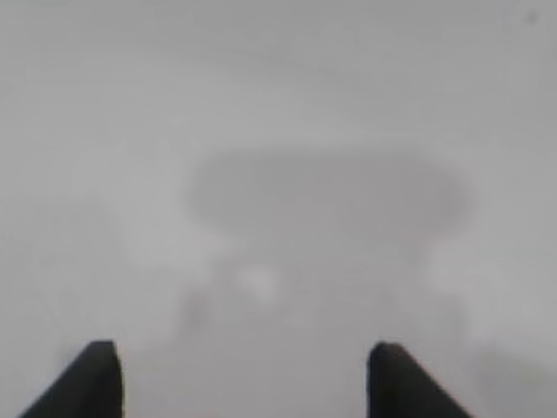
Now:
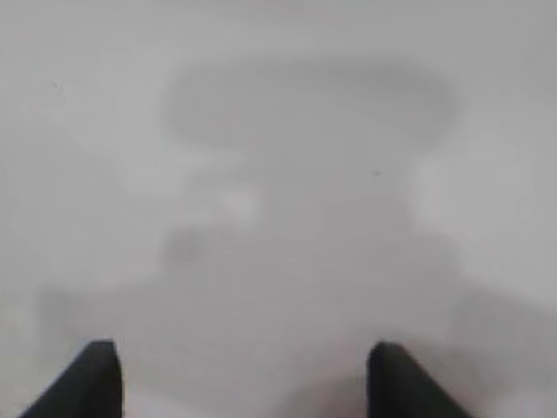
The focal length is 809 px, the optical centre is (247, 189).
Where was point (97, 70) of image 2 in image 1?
[113, 199]
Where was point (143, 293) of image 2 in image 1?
[160, 416]
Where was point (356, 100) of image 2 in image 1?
[361, 220]
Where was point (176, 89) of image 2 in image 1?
[188, 215]
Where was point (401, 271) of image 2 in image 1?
hidden
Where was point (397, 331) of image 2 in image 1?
out of view
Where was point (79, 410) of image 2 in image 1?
on the gripper
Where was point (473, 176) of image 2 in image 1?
[478, 290]
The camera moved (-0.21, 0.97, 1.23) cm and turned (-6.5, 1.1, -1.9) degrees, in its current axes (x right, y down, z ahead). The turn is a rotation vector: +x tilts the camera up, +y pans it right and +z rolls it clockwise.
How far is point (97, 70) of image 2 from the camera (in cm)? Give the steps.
Match in image 1: (113, 199)
Lens distortion: small
With the camera's turn undone = (113, 199) rotated by (6.5, -1.1, 1.9) degrees = (97, 102)
Parallax in y = 102 - 70 = 32 px
Pixels from centre = 102 - 189 = -87 px
Depth = (focal length · move down - pixels from centre · move ahead) / parallax = (809 · 0.97 - (-87) · 1.23) / 32 = (784.73 - (-107.01)) / 32 = 891.74 / 32 = 27.9 cm
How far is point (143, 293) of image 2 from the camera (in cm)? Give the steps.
Match in image 1: (160, 416)
Lens distortion: small
With the camera's turn undone = (160, 416) rotated by (6.5, -1.1, 1.9) degrees = (141, 317)
Parallax in y = 317 - 293 = 24 px
Pixels from centre = 317 - 189 = 128 px
Depth = (focal length · move down - pixels from centre · move ahead) / parallax = (809 · 0.97 - 128 · 1.23) / 24 = (784.73 - 157.44) / 24 = 627.29 / 24 = 26.1 cm
